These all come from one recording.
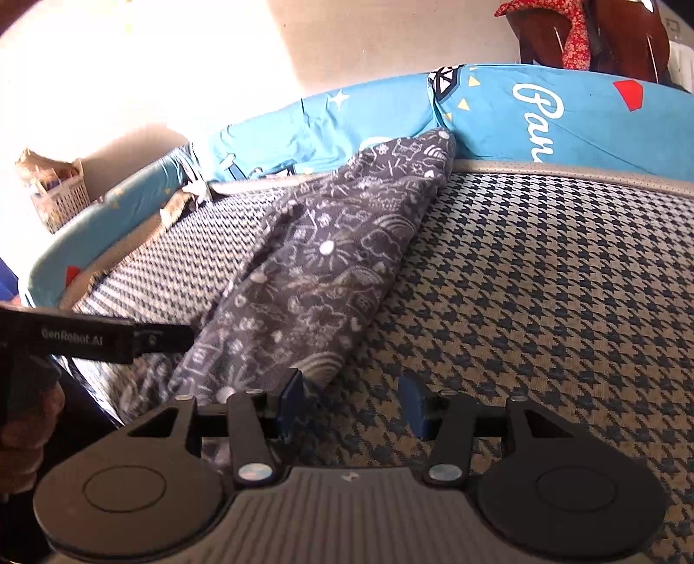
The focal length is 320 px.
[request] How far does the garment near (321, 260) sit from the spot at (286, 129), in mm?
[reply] Approximately 437mm.
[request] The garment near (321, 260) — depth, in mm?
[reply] Approximately 324mm.
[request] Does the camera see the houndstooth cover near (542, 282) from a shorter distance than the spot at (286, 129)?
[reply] yes
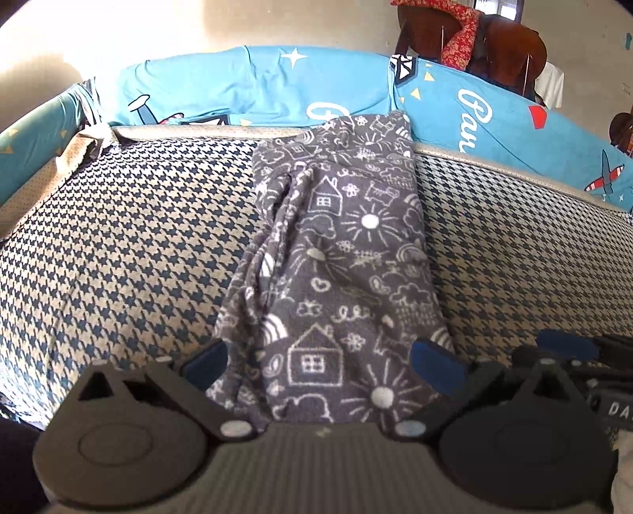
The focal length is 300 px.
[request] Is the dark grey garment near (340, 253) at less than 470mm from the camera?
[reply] yes
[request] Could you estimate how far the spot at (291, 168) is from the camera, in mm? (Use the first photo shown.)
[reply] Roughly 630mm.
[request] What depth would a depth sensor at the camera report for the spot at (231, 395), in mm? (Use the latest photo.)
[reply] Roughly 181mm.
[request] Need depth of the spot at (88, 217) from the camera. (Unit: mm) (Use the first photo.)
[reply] It's 549mm away.
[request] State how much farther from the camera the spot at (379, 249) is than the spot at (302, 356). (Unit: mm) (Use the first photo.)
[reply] The gap is 73mm.
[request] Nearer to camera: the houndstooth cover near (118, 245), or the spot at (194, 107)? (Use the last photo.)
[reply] The houndstooth cover near (118, 245) is closer to the camera.
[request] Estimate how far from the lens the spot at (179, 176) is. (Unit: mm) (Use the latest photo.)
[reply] Maybe 397mm.
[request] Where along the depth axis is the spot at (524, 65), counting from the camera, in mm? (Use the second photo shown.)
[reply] Its depth is about 782mm.
